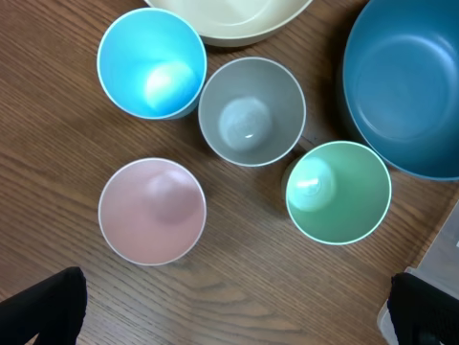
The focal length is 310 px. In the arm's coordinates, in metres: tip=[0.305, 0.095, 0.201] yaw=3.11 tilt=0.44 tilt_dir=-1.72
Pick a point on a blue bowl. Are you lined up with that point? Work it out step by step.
Blue bowl: pixel (444, 60)
Spot straight below the gripper: (228, 203)
Offset right in the picture ≈ 0.214 m
Offset up in the picture ≈ 0.143 m
Picture right, in the arm's axes = (cos(yaw), sin(yaw)) = (cos(3.11), sin(3.11)) = (-1.000, 0.032)
Picture up, in the arm's axes = (-sin(yaw), cos(yaw)) = (-0.032, -1.000)
Move = offset right × picture right + offset up × picture up = 0.214 × (-1.000, 0.032) + 0.143 × (-0.032, -1.000) = (-0.219, -0.136) m
Goal = tip + move = (0.305, 0.095) + (-0.219, -0.136) = (0.086, -0.041) m
Length of the move = √((-0.219)² + (-0.136)²) = 0.258 m
Lined up (within 0.02 m)? 0.258 ≥ 0.02, so no
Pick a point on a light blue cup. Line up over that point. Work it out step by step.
Light blue cup: pixel (150, 57)
Spot straight below the gripper: (228, 203)
Offset right in the picture ≈ -0.070 m
Offset up in the picture ≈ 0.133 m
Picture right, in the arm's axes = (cos(yaw), sin(yaw)) = (cos(3.11), sin(3.11)) = (-1.000, 0.032)
Picture up, in the arm's axes = (-sin(yaw), cos(yaw)) = (-0.032, -1.000)
Move = offset right × picture right + offset up × picture up = -0.070 × (-1.000, 0.032) + 0.133 × (-0.032, -1.000) = (0.066, -0.135) m
Goal = tip + move = (0.305, 0.095) + (0.066, -0.135) = (0.371, -0.040) m
Length of the move = √(0.066² + (-0.135)²) = 0.150 m
Lined up to begin with (within 0.02 m)? 0.150 ≥ 0.02, so no
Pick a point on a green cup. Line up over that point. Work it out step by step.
Green cup: pixel (336, 182)
Spot straight below the gripper: (228, 203)
Offset right in the picture ≈ 0.105 m
Offset up in the picture ≈ 0.021 m
Picture right, in the arm's axes = (cos(yaw), sin(yaw)) = (cos(3.11), sin(3.11)) = (-1.000, 0.032)
Picture up, in the arm's axes = (-sin(yaw), cos(yaw)) = (-0.032, -1.000)
Move = offset right × picture right + offset up × picture up = 0.105 × (-1.000, 0.032) + 0.021 × (-0.032, -1.000) = (-0.106, -0.018) m
Goal = tip + move = (0.305, 0.095) + (-0.106, -0.018) = (0.199, 0.077) m
Length of the move = √((-0.106)² + (-0.018)²) = 0.108 m
Lined up to begin with (within 0.02 m)? 0.108 ≥ 0.02, so no
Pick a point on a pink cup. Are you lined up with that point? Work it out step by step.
Pink cup: pixel (153, 209)
Spot straight below the gripper: (228, 203)
Offset right in the picture ≈ -0.071 m
Offset up in the picture ≈ -0.005 m
Picture right, in the arm's axes = (cos(yaw), sin(yaw)) = (cos(3.11), sin(3.11)) = (-1.000, 0.032)
Picture up, in the arm's axes = (-sin(yaw), cos(yaw)) = (-0.032, -1.000)
Move = offset right × picture right + offset up × picture up = -0.071 × (-1.000, 0.032) + (-0.005) × (-0.032, -1.000) = (0.071, 0.003) m
Goal = tip + move = (0.305, 0.095) + (0.071, 0.003) = (0.376, 0.098) m
Length of the move = √(0.071² + 0.003²) = 0.071 m
Lined up (within 0.02 m)? 0.071 ≥ 0.02, so no
